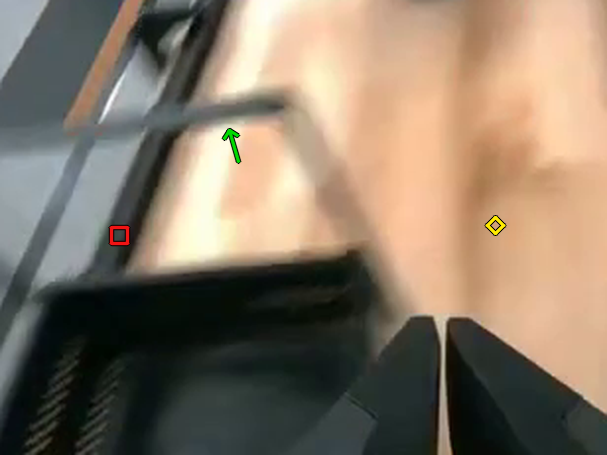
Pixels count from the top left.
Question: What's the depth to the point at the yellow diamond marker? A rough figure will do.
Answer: The camera is 0.35 m from the point at the yellow diamond marker.

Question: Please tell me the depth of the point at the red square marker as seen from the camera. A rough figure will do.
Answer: It's about 0.46 m away.

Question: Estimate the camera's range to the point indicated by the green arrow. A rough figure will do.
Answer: Around 0.48 m.

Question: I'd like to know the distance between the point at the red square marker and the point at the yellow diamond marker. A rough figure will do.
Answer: I'd say 0.26 m.

